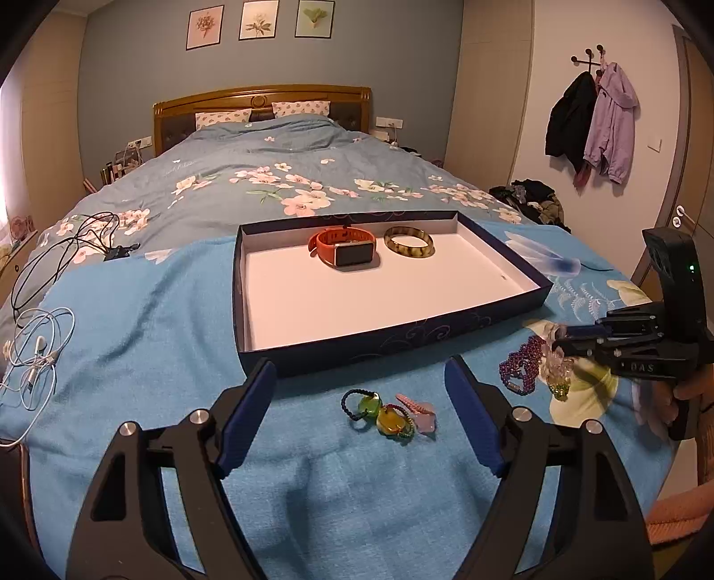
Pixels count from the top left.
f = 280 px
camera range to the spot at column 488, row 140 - 1853 mm
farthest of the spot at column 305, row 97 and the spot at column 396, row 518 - the spot at column 305, row 97
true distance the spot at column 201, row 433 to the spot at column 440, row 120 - 2853 mm
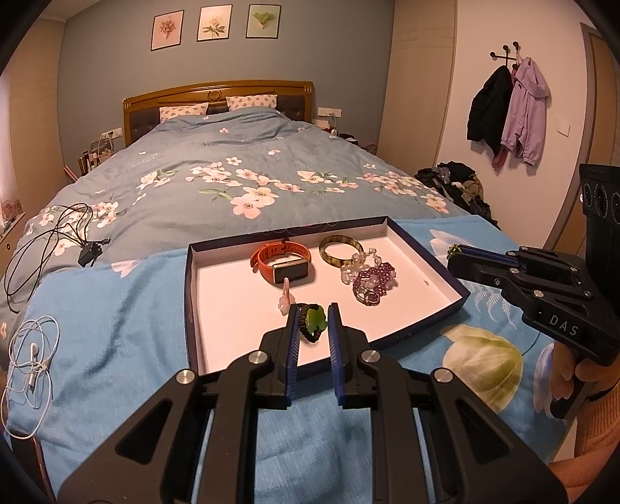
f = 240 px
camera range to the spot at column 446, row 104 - 1483 mm
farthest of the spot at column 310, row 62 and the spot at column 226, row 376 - the spot at column 310, row 62
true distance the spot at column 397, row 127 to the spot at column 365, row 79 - 632 mm
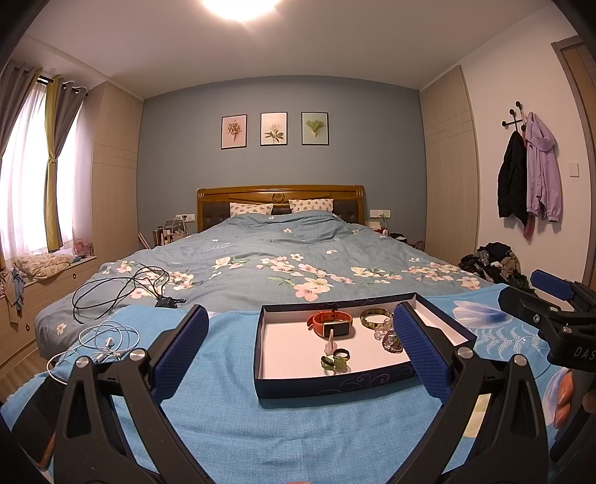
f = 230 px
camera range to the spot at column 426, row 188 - 2461 mm
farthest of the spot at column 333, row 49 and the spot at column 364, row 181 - the spot at column 364, row 181
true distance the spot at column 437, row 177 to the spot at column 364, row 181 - 880 mm
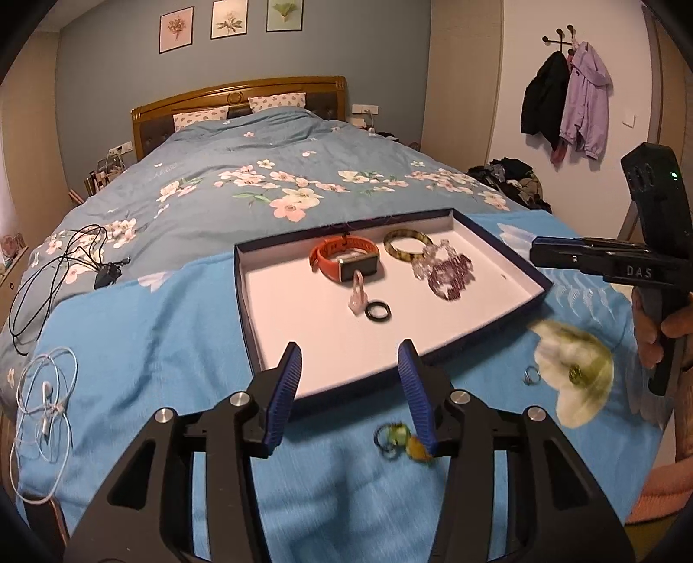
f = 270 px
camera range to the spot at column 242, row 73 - 1516 mm
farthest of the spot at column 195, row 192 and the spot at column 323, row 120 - the spot at column 323, row 120
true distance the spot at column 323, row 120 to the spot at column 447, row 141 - 1149 mm
